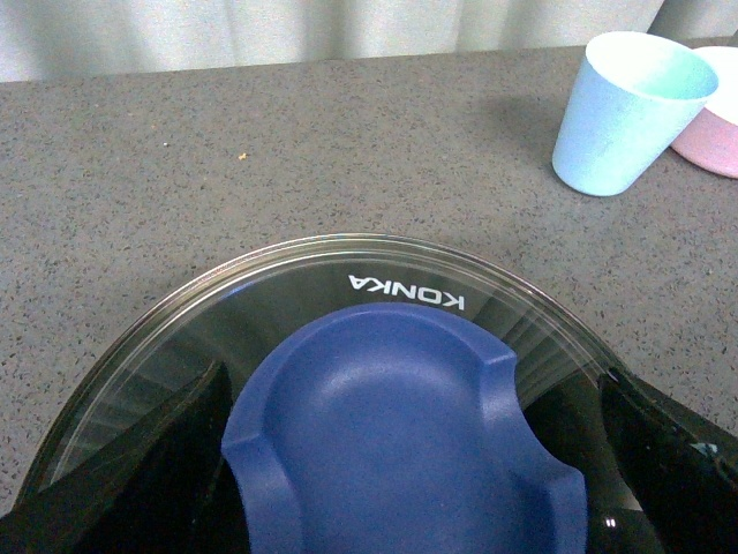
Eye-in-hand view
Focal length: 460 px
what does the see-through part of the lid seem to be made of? clear glass
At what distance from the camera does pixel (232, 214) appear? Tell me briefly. Approximately 28.1 centimeters.
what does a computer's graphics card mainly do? it processes and renders the images shown on the screen.
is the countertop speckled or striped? speckled
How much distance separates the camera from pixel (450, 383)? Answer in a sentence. I'd say 8.5 centimeters.
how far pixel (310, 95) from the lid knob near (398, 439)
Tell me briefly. approx 33.9 centimeters
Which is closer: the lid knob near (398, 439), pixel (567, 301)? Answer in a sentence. It's the lid knob near (398, 439).
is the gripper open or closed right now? it's open, with its two black fingers spread apart.
